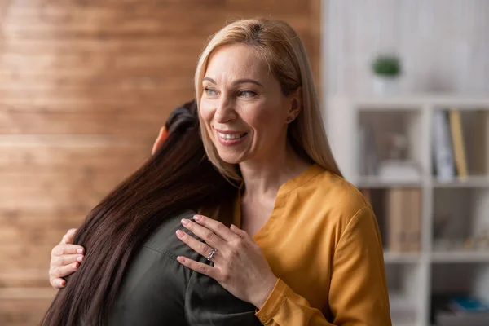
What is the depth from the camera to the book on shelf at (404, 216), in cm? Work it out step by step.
Opposite edges: (404, 188), (404, 251)
Real size across the line of sight ≈ 35.6 cm
Apparent size = 251 - 188 = 63 px
Focal length ≈ 590 px
Depth = focal length · real size / apparent size = 590 · 35.6 / 63 = 333.4 cm
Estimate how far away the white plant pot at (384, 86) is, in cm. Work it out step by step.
Opposite edges: (372, 85), (400, 85)
Real size across the line of sight ≈ 15.9 cm
Apparent size = 400 - 372 = 28 px
Depth = focal length · real size / apparent size = 590 · 15.9 / 28 = 335.0 cm
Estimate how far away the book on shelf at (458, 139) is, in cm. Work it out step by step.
Opposite edges: (453, 109), (462, 177)
Real size across the line of sight ≈ 38.4 cm
Apparent size = √((462 - 453)² + (177 - 109)²) = 69 px
Depth = focal length · real size / apparent size = 590 · 38.4 / 69 = 328.3 cm
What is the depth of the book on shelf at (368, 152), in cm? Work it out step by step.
Opposite edges: (368, 124), (368, 175)
Real size across the line of sight ≈ 28.7 cm
Apparent size = 175 - 124 = 51 px
Depth = focal length · real size / apparent size = 590 · 28.7 / 51 = 332.0 cm
